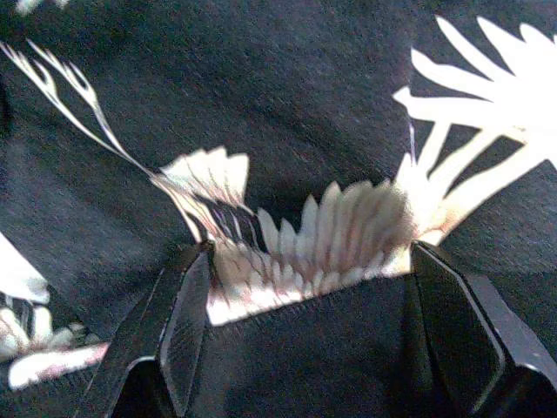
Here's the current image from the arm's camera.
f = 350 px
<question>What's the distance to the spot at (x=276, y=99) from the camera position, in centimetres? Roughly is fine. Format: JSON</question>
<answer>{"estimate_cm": 9}</answer>
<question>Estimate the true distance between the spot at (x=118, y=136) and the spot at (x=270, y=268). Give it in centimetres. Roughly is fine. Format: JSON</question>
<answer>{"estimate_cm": 6}</answer>
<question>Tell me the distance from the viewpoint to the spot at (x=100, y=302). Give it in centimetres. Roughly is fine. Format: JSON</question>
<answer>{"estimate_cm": 11}</answer>
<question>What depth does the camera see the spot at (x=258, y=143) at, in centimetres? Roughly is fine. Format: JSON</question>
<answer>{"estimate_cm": 9}</answer>
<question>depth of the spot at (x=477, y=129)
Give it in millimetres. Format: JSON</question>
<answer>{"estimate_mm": 97}</answer>
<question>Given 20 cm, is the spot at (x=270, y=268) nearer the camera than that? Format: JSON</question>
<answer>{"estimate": true}</answer>
